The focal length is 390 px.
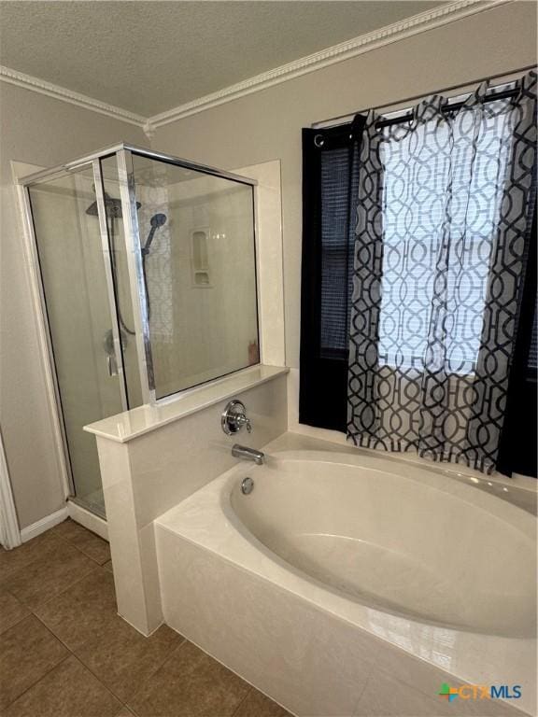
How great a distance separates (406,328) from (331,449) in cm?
76

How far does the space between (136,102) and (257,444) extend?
6.73 feet

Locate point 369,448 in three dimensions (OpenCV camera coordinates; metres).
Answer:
(0.52, 0.47, 2.04)

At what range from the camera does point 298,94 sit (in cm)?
194

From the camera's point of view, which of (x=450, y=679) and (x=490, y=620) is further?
(x=490, y=620)

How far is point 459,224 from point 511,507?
1142mm

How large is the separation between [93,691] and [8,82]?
2.60m

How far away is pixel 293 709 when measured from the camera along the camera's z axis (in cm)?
129

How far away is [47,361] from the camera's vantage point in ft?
7.02

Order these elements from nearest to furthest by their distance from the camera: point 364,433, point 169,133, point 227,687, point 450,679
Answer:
point 450,679 → point 227,687 → point 364,433 → point 169,133

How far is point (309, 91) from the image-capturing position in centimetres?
191

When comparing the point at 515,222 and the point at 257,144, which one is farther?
the point at 257,144

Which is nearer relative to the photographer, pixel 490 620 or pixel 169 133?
pixel 490 620

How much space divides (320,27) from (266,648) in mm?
2348

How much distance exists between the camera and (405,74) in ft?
5.48

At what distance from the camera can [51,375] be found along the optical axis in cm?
216

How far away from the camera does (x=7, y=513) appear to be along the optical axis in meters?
2.06

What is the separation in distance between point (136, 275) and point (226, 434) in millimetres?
819

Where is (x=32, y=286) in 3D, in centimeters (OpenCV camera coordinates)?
(-123, -38, 204)

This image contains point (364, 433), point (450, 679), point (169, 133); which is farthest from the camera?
point (169, 133)

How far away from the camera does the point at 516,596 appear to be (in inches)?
55.2

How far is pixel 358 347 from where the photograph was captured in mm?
1913

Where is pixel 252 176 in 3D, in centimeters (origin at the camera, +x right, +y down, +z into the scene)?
(-9, -100, 217)
